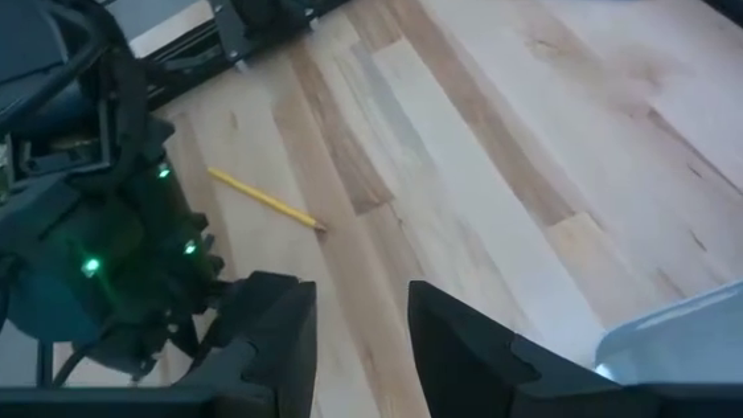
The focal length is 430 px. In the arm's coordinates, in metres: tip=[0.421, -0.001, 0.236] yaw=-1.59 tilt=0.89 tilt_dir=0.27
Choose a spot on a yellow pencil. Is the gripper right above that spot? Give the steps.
Yellow pencil: pixel (267, 199)
Spot straight below the gripper: (445, 394)
Gap right in the picture: about -0.155 m
Gap up in the picture: about 0.193 m
Picture right, in the arm's axes = (cos(yaw), sin(yaw)) = (cos(-1.59), sin(-1.59)) = (-0.019, -1.000)
Picture up, in the arm's axes = (-sin(yaw), cos(yaw)) = (1.000, -0.019)
Move = gap right * picture right + gap up * picture up = -0.155 * (-0.019, -1.000) + 0.193 * (1.000, -0.019) = (0.196, 0.151) m
New position = tip + move = (0.421, -0.001) + (0.196, 0.151) = (0.617, 0.150) m
Length of the move = sqrt(0.196^2 + 0.151^2) = 0.247 m
Lined up (within 0.02 m)? 0.247 >= 0.02, so no
